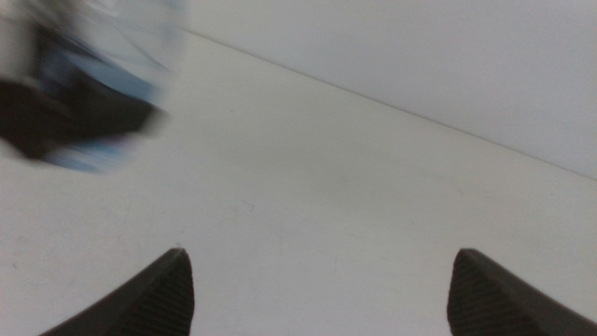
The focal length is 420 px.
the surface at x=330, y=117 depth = 21.2 in
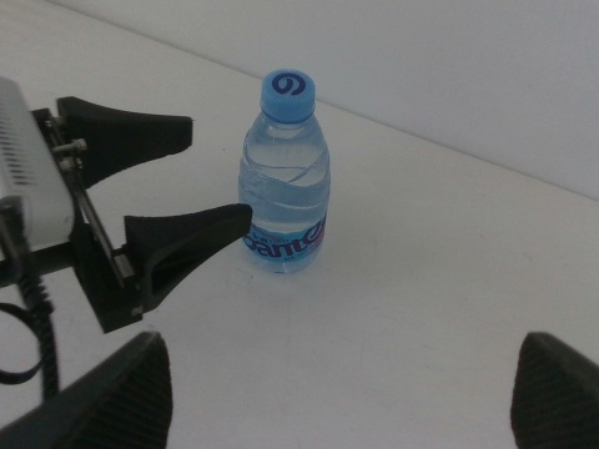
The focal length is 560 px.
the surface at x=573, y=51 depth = 17.0 in
